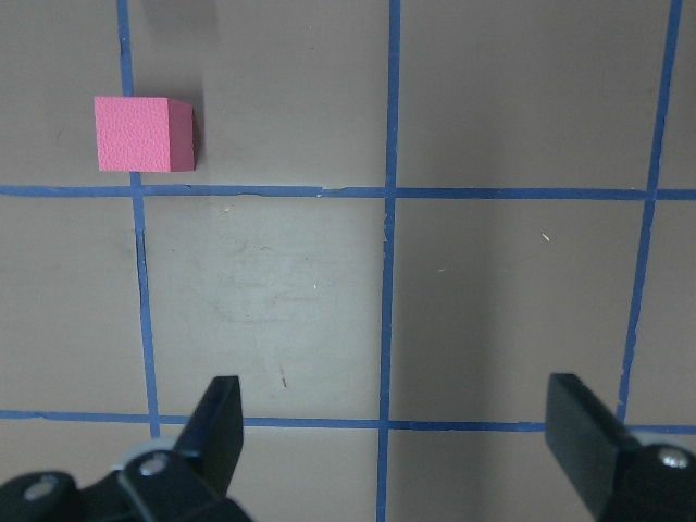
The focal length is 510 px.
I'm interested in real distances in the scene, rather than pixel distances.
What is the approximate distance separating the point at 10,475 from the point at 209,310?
29.9 centimetres

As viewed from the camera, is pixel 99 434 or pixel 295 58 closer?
pixel 295 58

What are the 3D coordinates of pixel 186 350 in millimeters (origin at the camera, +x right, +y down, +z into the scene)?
(-172, 92, 513)

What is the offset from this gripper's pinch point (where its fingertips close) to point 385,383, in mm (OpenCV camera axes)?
(17, 87, 355)

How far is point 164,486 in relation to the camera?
9.2 cm

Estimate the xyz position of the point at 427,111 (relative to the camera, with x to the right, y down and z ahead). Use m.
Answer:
(0.064, -0.133, 0.457)

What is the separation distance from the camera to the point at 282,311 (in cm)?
50.2

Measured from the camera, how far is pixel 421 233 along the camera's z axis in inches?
18.94

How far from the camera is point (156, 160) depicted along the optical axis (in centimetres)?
41.4

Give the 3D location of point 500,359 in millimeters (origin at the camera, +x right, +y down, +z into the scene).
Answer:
(143, 99, 506)

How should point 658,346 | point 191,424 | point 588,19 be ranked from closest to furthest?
point 191,424 < point 588,19 < point 658,346

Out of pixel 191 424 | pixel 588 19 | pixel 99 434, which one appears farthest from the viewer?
pixel 99 434

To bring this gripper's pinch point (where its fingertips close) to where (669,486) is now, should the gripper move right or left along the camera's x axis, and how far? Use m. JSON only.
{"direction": "right", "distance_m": 0.044}

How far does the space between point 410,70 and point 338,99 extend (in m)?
0.068

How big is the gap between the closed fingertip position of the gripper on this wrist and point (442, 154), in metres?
0.341

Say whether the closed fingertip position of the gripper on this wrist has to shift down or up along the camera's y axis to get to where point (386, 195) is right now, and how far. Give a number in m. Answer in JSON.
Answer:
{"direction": "up", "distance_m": 0.099}

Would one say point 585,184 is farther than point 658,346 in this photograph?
No

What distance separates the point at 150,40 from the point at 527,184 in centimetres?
36.4

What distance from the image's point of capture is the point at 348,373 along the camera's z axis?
51.4 centimetres

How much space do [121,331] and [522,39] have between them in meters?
0.469

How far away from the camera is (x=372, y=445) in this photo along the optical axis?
53.0cm

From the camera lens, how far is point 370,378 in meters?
0.514

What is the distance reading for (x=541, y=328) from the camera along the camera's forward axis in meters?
0.497

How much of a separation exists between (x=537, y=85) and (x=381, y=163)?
0.505 feet

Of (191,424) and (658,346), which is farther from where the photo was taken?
(658,346)

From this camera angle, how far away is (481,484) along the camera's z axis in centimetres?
53.6

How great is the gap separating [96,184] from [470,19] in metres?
0.373
